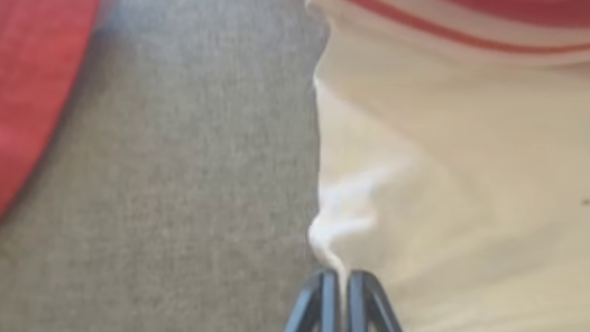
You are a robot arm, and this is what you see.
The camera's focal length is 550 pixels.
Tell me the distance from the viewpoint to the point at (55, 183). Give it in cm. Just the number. 11.9
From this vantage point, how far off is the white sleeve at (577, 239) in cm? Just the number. 11.5
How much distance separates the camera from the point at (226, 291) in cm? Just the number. 10.7
